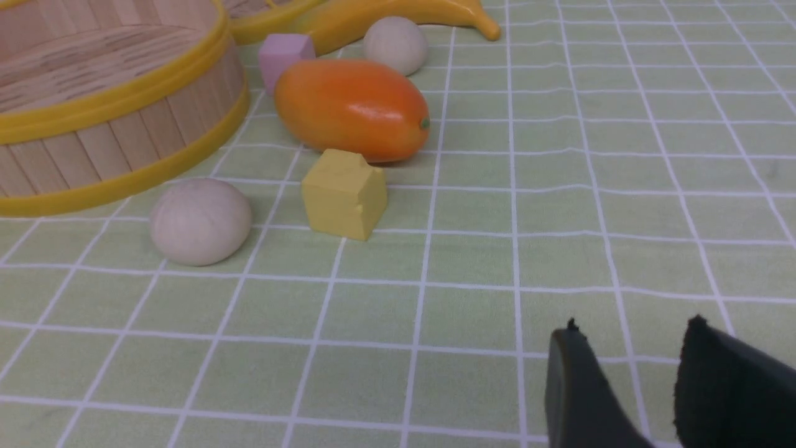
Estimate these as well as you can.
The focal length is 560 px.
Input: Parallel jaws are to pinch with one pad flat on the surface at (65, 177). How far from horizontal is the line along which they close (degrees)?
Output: 0 degrees
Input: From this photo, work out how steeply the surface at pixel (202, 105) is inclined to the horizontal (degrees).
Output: 87 degrees
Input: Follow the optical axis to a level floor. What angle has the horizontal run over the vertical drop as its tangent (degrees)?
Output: 48 degrees
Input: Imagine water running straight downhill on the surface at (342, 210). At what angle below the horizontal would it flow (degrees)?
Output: 89 degrees
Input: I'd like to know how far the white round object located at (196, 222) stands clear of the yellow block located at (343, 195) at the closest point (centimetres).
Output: 3.0 centimetres
